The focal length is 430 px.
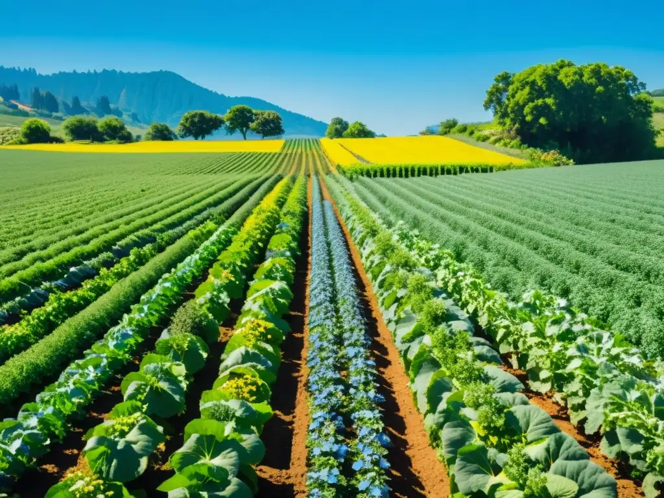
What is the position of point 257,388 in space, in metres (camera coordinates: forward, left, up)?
(7.46, 1.30, -2.42)

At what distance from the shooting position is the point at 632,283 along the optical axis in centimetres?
993

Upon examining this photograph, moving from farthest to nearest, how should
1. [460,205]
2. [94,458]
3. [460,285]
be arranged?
1. [460,205]
2. [460,285]
3. [94,458]

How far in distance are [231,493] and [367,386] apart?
3.40 meters

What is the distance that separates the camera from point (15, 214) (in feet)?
80.8

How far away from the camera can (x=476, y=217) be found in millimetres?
19688

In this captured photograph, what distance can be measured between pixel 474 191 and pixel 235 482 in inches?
1029

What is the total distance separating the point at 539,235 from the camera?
15273 millimetres

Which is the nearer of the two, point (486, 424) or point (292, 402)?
point (486, 424)

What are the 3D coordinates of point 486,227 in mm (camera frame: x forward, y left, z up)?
(18062, -6516, 888)

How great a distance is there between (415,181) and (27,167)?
51.2 m

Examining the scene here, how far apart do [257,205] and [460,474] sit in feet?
80.5

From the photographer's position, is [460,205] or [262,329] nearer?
[262,329]

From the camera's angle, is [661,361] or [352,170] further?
[352,170]

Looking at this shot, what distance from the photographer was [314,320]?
10.5 metres

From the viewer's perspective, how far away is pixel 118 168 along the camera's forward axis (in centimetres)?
5488

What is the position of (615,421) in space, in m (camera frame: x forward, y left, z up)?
(5.78, -3.82, -2.33)

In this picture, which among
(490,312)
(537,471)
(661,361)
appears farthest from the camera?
(490,312)

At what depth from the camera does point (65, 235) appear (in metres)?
19.5

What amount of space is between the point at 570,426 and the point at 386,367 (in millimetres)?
3644

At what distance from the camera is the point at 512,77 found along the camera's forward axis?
70.2 metres

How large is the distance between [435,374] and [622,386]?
8.44ft

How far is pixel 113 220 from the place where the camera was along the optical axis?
918 inches
